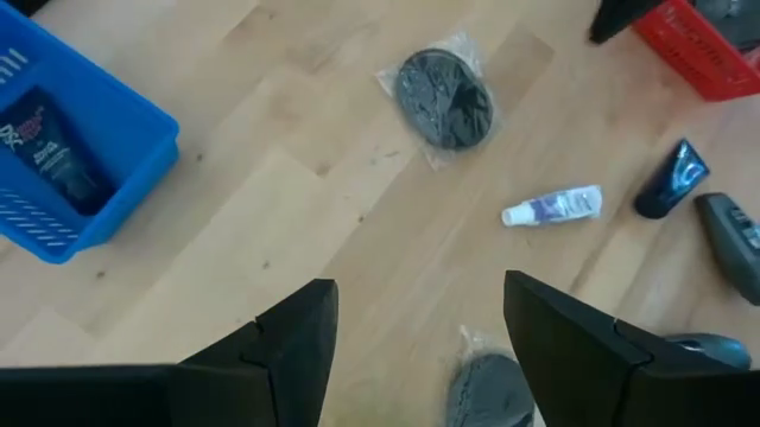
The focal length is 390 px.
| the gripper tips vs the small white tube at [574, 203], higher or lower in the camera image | lower |
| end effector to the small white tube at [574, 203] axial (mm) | 231 |
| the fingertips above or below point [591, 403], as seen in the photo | above |
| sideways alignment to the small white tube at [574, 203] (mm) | right 160 |
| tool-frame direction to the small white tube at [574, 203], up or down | down |
